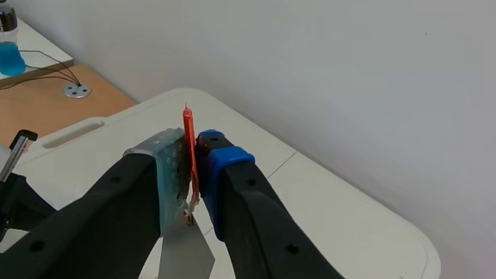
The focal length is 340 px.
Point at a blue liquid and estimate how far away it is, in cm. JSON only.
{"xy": [10, 64], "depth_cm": 94.5}
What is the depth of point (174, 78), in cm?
85.6
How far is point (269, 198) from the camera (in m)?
0.082
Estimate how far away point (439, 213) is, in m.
0.587
